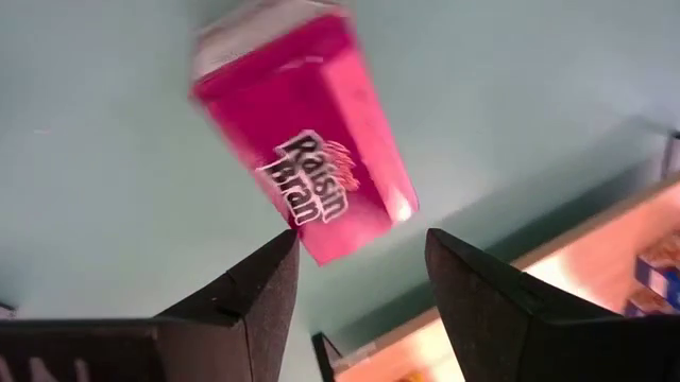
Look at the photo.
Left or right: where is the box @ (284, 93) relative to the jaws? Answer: The answer is left.
